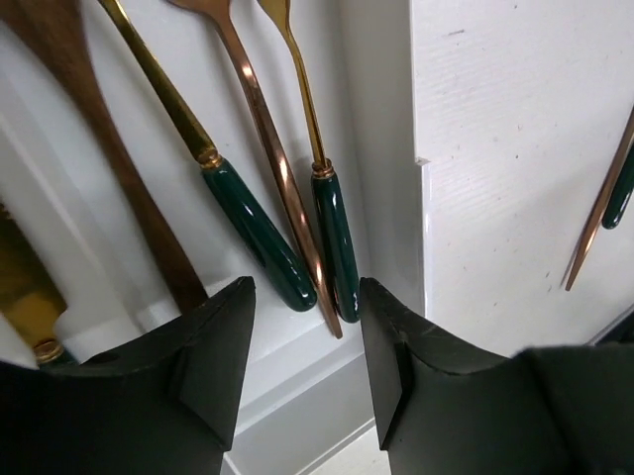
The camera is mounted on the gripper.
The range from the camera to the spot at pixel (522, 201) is 260 mm.
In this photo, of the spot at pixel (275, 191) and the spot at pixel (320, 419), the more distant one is the spot at pixel (320, 419).
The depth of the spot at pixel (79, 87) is 98 mm.
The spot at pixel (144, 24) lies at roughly 104 mm from the camera.
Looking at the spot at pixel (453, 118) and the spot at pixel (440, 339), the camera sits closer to the spot at pixel (440, 339).
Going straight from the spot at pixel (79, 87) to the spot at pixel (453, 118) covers 158 mm.
